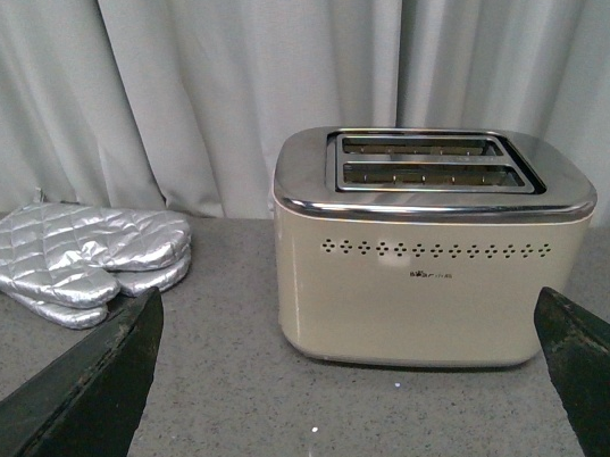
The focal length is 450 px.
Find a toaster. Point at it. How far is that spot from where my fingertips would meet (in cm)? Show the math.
Where the fingertips would meet: at (338, 299), depth ~ 10.0 cm
Toaster: at (422, 240), depth ~ 33.1 cm
Ahead = object depth - fingertip depth = 33.1 - 10.0 = 23.1 cm
Right of the fingertips ~ 7.9 cm
Down from the fingertips ~ 0.9 cm
Distance = sqrt(ahead**2 + right**2 + down**2) = sqrt(23.1**2 + 7.9**2 + 0.9**2) = 24.4 cm
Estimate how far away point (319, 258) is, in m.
0.352
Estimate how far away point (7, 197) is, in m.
0.655
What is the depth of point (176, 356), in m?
0.438
